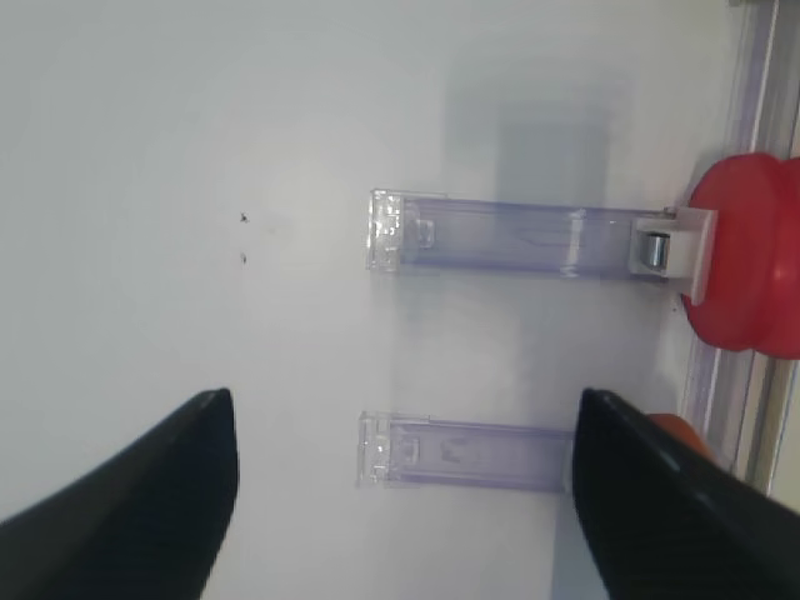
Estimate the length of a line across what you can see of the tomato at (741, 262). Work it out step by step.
Physical span ≈ 7.6 cm
Edge pixels: (741, 155), (741, 350)
Span in the image = 350 − 155 = 195 px
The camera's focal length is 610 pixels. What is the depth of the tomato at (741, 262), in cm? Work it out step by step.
Depth = focal length × physical span ÷ span in the image = 610 × 7.6 ÷ 195 = 23.8 cm
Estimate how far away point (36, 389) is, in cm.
32.2
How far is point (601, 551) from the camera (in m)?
0.105
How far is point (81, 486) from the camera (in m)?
0.082
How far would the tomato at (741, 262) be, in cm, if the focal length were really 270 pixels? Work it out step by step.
Depth = focal length × physical span ÷ span in the image = 270 × 7.6 ÷ 195 = 10.5 cm
